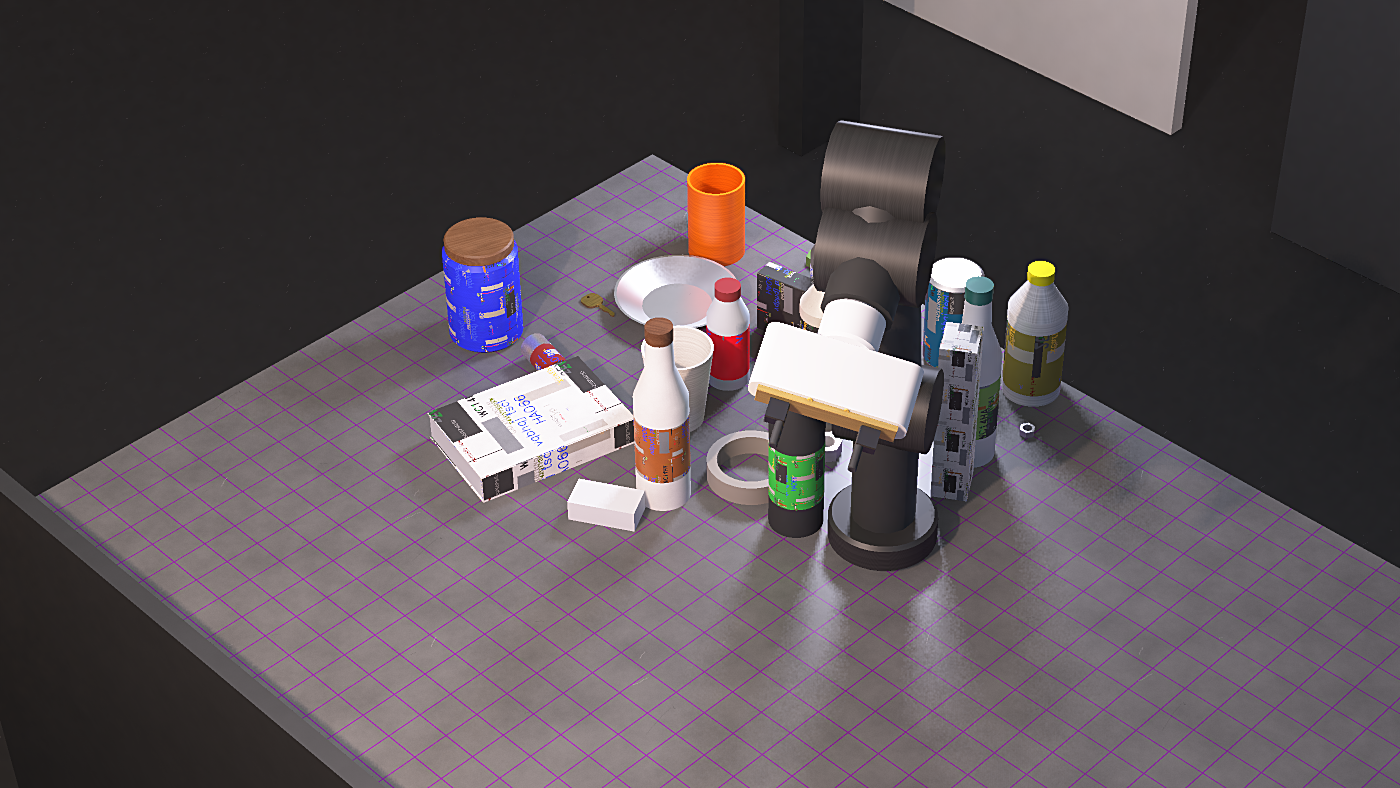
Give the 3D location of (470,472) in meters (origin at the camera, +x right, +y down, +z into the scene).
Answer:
(-0.253, 0.086, 2.730)

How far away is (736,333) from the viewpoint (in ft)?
9.240

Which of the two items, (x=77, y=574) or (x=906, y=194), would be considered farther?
(x=77, y=574)

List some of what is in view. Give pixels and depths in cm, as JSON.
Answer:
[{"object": "bottle", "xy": [797, 477], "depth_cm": 261.5}]

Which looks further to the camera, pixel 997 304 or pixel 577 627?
pixel 997 304

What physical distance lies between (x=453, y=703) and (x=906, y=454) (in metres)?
0.528

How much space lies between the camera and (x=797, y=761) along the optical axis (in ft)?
7.933

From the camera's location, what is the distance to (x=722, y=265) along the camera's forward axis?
3054mm

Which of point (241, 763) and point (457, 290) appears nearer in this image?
point (241, 763)

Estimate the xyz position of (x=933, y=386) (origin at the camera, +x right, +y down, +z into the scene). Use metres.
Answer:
(0.236, -0.008, 2.507)

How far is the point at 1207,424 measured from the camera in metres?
3.838

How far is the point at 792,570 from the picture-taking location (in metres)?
2.629

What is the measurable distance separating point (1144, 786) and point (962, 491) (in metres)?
0.440

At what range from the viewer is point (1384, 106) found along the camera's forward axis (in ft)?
12.904

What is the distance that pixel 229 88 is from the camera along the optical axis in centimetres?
463.6

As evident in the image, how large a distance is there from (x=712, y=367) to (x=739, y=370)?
0.103 feet

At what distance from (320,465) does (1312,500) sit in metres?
1.628

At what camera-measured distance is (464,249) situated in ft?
9.346
